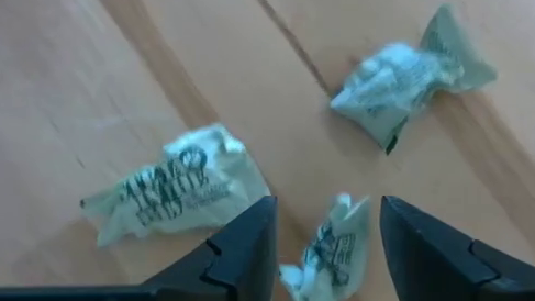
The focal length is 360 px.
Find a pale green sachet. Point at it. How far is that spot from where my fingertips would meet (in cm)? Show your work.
Where the fingertips would meet: at (337, 215), depth ≈ 10.9 cm
Pale green sachet: at (394, 82), depth ≈ 10.9 cm
Forward = object depth - fingertip depth = 10.9 - 10.9 = 0.0 cm
Right of the fingertips ≈ 1.7 cm
Down from the fingertips ≈ -4.0 cm
Straight-line distance = √(forward² + right² + down²) = √(0.0² + 1.7² + (-4.0)²) = 4.3 cm
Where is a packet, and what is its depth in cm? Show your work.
Location: (189, 192)
Edge pixels: (101, 245), (247, 151)
Apparent span = √((247 - 101)² + (245 - 151)²) = 174 px
True span ≈ 5.5 cm
Depth = focal length × true span / apparent span = 360 × 5.5 / 174 = 11.4 cm
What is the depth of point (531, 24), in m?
0.123
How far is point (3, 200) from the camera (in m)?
0.116
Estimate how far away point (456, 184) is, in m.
0.119
